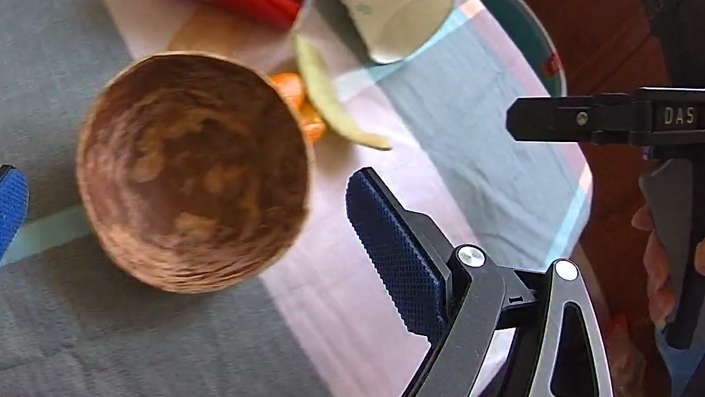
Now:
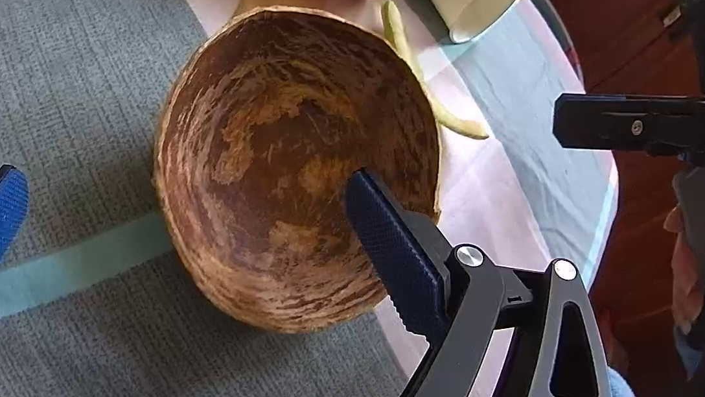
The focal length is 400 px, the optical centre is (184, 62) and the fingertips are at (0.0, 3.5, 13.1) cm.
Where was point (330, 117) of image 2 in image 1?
[228, 132]
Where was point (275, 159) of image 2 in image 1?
[183, 165]
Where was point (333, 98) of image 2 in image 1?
[228, 117]
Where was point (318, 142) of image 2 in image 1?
[219, 152]
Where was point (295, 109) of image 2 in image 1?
[198, 127]
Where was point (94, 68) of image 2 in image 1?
[54, 98]
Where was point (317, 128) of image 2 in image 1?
[217, 141]
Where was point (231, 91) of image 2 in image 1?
[144, 113]
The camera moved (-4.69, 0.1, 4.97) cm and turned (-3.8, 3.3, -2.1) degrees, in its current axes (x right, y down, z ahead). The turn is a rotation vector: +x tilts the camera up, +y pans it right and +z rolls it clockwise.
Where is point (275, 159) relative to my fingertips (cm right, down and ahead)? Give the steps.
Match in image 1: (183, 165)
Lens distortion: small
With the camera's turn undone = (183, 165) rotated by (3.8, -3.3, 2.1) degrees = (157, 137)
Shift in x = 157 - 275 = -118 px
Pixels from centre = 157 - 184 = -27 px
Depth = (focal length × move right - pixels from centre × move ahead) / shift = (400 × (-4.69) - (-27) × 4.97) / (-118) = (-1876 - (-134.19)) / (-118) = -1741.81 / (-118) = 14.8 cm
Right of the camera ≈ 3.5 cm
Down from the camera ≈ 3.7 cm
Offset = (right, down, depth) - fingertips = (3.5, 3.7, 14.8) - (0.0, 3.5, 13.1) = (3.5, 0.2, 1.7) cm
Between the fingers? no
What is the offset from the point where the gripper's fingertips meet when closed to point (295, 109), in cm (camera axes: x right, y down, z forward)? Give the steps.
Match in image 1: (198, 127)
Lens distortion: small
With the camera's turn undone = (198, 127) rotated by (3.8, -3.3, 2.1) degrees = (173, 100)
Shift in x = 173 - 295 = -122 px
Pixels from centre = 173 - 184 = -11 px
Depth = (focal length × move right - pixels from centre × move ahead) / shift = (400 × (-4.69) - (-11) × 4.97) / (-122) = (-1876 - (-54.67)) / (-122) = -1821.33 / (-122) = 14.9 cm
Right of the camera = (x - centre x) × depth / focal length = (295 - 184) × 14.9 / 400 = 4.1 cm
Down from the camera = (y - centre y) × depth / focal length = (109 - 62) × 14.9 / 400 = 1.8 cm
Offset = (right, down, depth) - fingertips = (4.1, 1.8, 14.9) - (0.0, 3.5, 13.1) = (4.1, -1.7, 1.8) cm
Between the fingers? no
